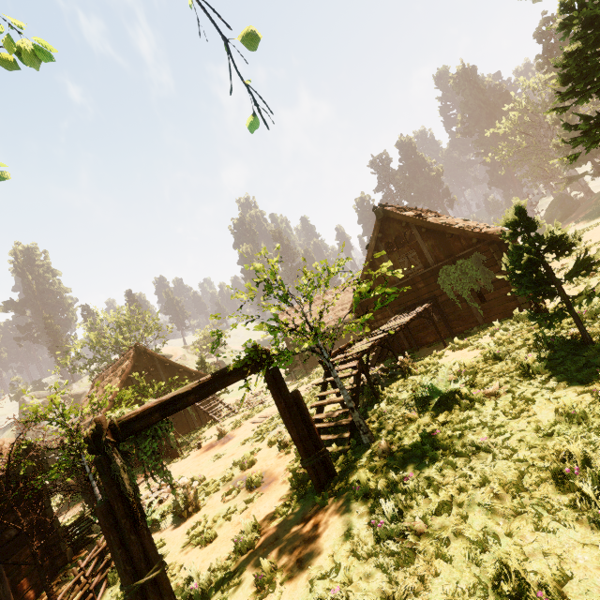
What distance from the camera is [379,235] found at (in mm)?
16703

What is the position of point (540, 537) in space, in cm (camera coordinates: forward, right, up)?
(348, 279, -275)

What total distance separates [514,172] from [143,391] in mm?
89610

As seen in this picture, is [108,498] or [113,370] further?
[113,370]

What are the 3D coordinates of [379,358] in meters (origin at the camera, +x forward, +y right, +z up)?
(17.03, 4.50, -3.33)

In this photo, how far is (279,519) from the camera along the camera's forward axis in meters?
6.65

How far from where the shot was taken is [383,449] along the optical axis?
6.46 m

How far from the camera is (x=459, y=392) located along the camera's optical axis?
7082 mm

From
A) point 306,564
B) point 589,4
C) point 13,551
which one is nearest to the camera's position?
point 306,564

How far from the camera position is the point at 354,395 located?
340 inches

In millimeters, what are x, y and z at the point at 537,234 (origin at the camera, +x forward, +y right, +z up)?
(7133, 5651, 1549)

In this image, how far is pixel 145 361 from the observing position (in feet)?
78.5

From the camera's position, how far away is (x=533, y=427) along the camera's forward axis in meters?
5.07

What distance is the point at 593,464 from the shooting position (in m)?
3.95

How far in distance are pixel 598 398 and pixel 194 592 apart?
7.89 m

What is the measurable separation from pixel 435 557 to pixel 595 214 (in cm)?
5015

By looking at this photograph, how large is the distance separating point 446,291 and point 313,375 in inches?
474

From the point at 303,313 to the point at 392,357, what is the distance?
36.6 ft

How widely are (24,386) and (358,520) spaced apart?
294 ft

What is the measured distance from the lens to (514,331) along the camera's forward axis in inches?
418

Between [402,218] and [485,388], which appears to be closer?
[485,388]

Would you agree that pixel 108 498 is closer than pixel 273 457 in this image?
Yes

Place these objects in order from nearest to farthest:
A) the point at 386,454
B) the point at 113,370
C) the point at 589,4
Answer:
the point at 386,454 < the point at 589,4 < the point at 113,370
